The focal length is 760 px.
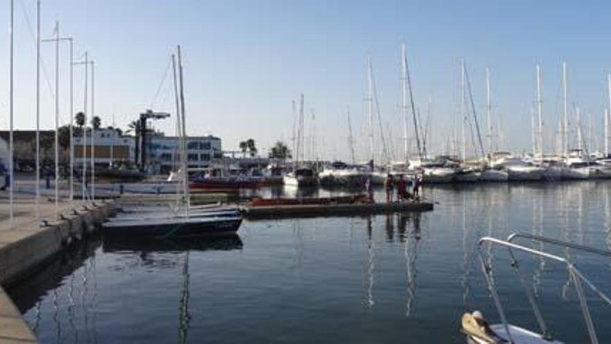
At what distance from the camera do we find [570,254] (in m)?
28.6

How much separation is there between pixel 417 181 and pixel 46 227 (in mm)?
32315

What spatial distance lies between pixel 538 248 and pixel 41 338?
20.8 meters

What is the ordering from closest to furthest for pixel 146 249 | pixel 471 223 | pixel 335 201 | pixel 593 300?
pixel 593 300, pixel 146 249, pixel 471 223, pixel 335 201

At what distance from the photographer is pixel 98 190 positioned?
6669cm

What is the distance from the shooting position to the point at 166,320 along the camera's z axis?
18.2 metres

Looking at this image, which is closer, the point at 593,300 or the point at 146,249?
the point at 593,300

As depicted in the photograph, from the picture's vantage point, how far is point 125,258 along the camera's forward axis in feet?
99.3

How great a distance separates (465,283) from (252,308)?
6.82 metres

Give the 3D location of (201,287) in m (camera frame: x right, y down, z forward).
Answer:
(-3.09, 3.43, 22.73)

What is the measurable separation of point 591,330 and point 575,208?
47370 mm

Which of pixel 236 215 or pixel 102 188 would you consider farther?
pixel 102 188

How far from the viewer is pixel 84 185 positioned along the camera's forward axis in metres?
44.9

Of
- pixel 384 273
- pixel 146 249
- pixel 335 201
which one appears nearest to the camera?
pixel 384 273

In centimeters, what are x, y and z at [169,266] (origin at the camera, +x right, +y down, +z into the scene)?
(-493, 341, 2761)

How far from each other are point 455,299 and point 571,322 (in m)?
3.41

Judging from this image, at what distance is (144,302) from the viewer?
67.0 feet

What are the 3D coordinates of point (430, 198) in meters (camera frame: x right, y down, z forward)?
(11.93, 2.51, 72.69)

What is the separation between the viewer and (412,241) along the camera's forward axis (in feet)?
110

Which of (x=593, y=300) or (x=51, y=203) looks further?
(x=51, y=203)

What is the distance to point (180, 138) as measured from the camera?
128ft

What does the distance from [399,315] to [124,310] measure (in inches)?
274

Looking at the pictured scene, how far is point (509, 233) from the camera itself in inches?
1490
